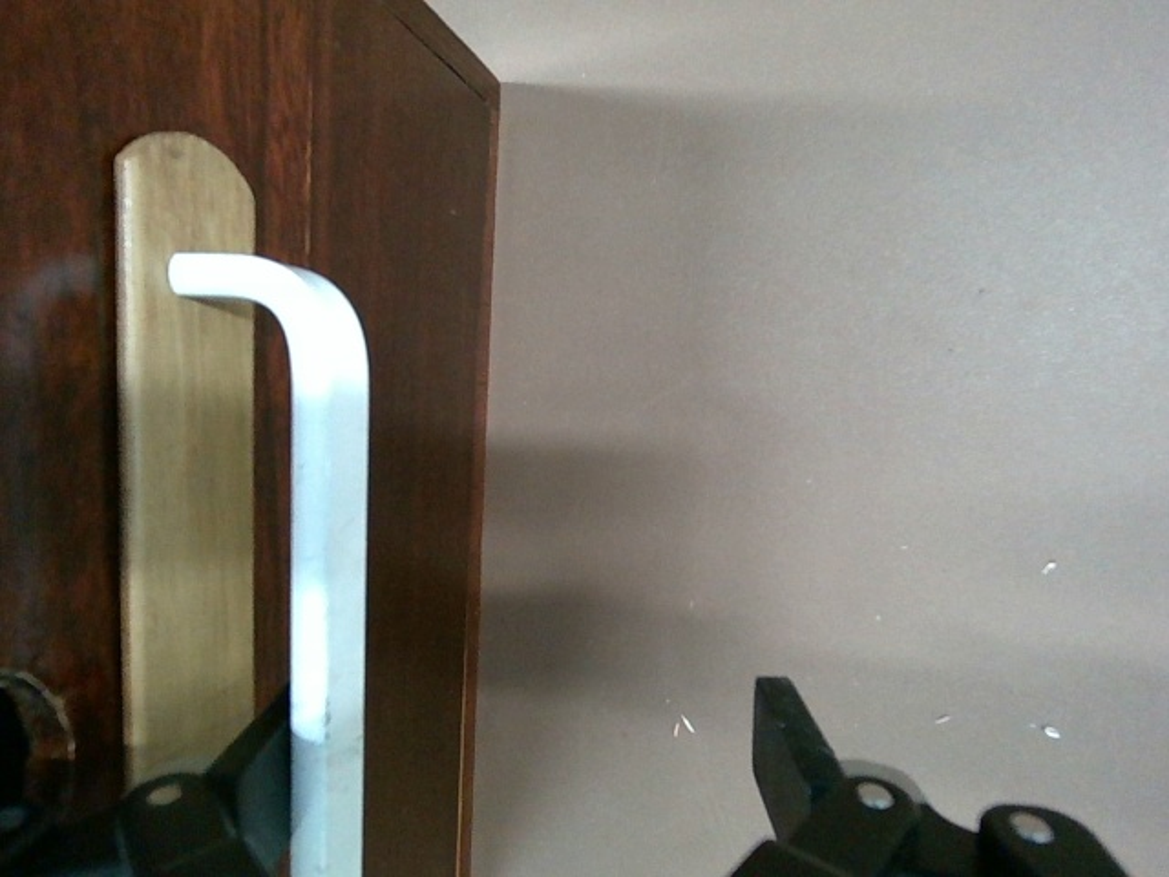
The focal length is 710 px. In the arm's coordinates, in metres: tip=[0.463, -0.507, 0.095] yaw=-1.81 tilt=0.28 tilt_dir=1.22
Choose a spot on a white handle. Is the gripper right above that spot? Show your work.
White handle: at (329, 547)
Spot straight below the gripper: (640, 594)
Offset right in the image ~ -0.019 m
Offset up in the image ~ 0.049 m
Image right, in the arm's axes = (cos(yaw), sin(yaw)) = (cos(-1.81), sin(-1.81)) = (-0.237, -0.972)
Image up, in the arm's axes = (-sin(yaw), cos(yaw)) = (0.972, -0.237)
Move = offset right * image right + offset up * image up = -0.019 * (-0.237, -0.972) + 0.049 * (0.972, -0.237) = (0.052, 0.007) m
Target = tip + move = (0.463, -0.507) + (0.052, 0.007) = (0.515, -0.500) m
Distance to move = sqrt(0.052**2 + 0.007**2) = 0.052 m
Lined up (within 0.02 m)? 0.052 >= 0.02, so no
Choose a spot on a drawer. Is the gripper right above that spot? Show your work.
Drawer: at (395, 457)
Spot straight below the gripper: (640, 594)
Offset right in the image ~ -0.058 m
Offset up in the image ~ 0.057 m
Image right, in the arm's axes = (cos(yaw), sin(yaw)) = (cos(-1.81), sin(-1.81)) = (-0.237, -0.972)
Image up, in the arm's axes = (-sin(yaw), cos(yaw)) = (0.972, -0.237)
Move = offset right * image right + offset up * image up = -0.058 * (-0.237, -0.972) + 0.057 * (0.972, -0.237) = (0.069, 0.043) m
Target = tip + move = (0.463, -0.507) + (0.069, 0.043) = (0.532, -0.464) m
Distance to move = sqrt(0.069**2 + 0.043**2) = 0.081 m
Lined up (within 0.02 m)? 0.081 >= 0.02, so no
